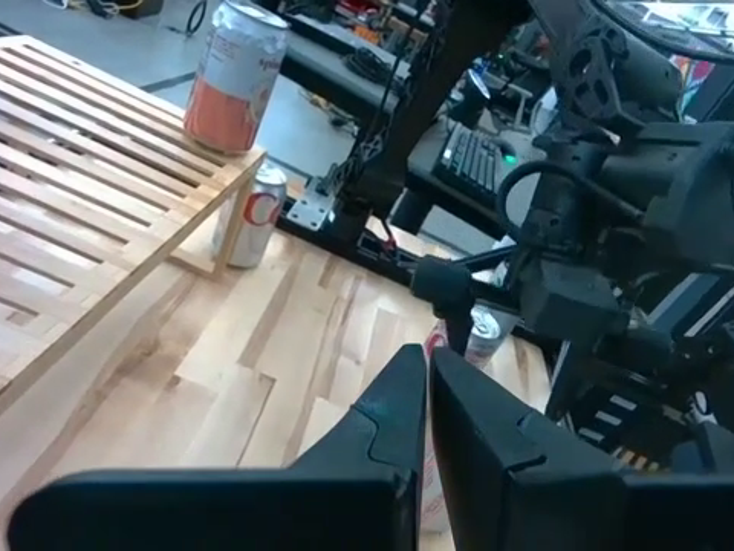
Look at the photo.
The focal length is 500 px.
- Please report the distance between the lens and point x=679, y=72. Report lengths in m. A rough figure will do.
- Depth: 0.33 metres.
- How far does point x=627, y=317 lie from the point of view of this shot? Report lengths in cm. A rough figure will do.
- About 29 centimetres.
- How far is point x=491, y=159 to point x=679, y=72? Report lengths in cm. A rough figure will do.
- About 89 centimetres, straight-line.
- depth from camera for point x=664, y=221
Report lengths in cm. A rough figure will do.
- Depth: 26 centimetres.
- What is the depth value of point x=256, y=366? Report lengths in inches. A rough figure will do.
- I'd say 20 inches.
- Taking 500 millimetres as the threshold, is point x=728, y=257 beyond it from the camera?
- no
